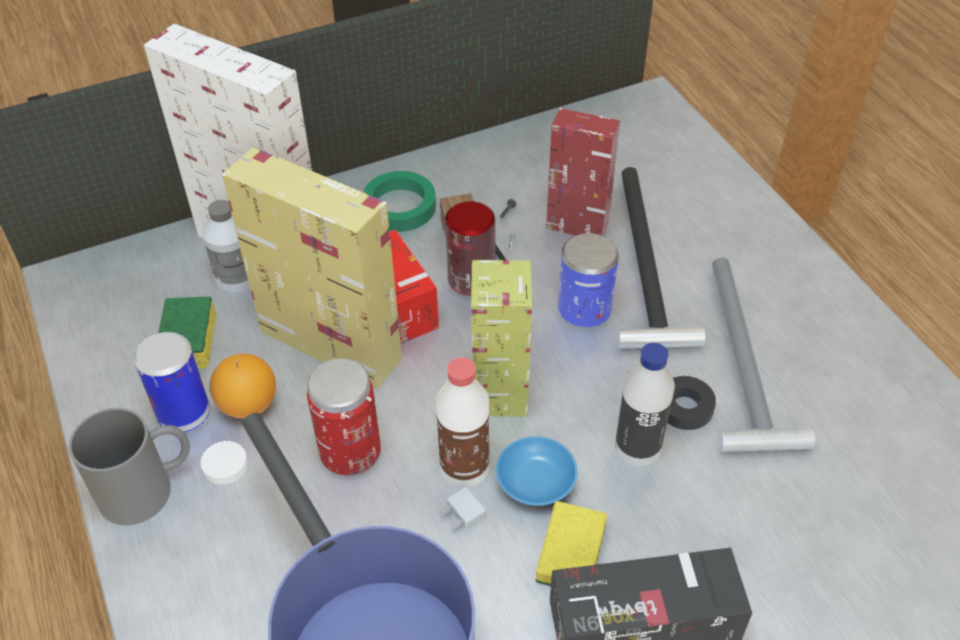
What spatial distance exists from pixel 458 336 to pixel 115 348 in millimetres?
453

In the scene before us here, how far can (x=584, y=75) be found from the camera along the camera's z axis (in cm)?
181.3

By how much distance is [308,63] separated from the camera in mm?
1559

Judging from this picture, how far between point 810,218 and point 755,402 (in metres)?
1.677

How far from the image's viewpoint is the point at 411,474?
4.159 ft

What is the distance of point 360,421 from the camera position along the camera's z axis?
119.4cm

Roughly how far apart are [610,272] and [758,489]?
32.2cm

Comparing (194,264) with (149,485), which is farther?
(194,264)

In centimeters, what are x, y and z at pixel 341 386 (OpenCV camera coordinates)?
(-15.4, 7.4, 118.1)

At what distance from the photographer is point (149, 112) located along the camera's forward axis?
1.501m

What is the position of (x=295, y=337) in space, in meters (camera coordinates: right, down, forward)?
(-0.239, 0.023, 1.377)

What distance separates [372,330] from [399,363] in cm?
11.9

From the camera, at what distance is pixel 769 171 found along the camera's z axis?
2998mm

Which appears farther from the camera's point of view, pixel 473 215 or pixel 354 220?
pixel 473 215

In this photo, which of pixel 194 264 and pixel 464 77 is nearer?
pixel 194 264

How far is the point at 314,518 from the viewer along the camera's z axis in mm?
1092

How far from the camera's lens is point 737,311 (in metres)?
1.402

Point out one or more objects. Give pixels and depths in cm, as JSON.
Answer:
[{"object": "bottle", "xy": [645, 407], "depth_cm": 118.7}]
